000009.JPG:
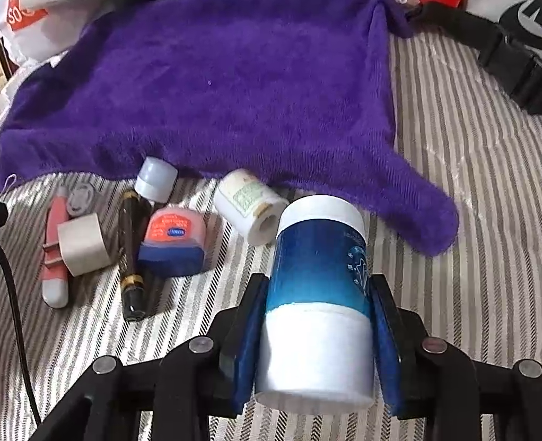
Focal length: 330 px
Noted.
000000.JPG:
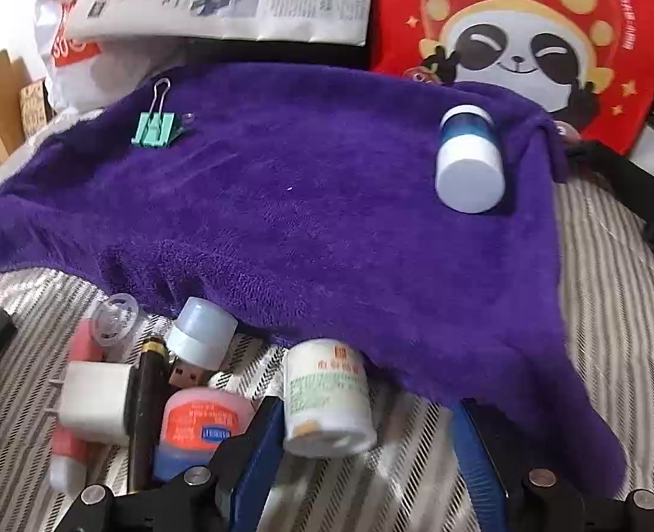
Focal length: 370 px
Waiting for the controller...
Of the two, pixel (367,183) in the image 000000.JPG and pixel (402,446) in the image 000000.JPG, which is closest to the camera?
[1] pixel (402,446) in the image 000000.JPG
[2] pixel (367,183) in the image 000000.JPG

1

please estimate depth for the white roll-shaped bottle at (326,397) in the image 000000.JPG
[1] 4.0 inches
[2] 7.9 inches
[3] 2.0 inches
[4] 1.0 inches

1

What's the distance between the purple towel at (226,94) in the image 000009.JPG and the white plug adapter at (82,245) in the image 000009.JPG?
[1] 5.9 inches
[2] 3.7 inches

1

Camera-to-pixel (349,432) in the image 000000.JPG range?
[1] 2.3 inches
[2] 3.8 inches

2

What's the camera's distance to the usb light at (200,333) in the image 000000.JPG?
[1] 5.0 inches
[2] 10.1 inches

1

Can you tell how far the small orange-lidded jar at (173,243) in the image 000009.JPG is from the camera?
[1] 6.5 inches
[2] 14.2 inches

1

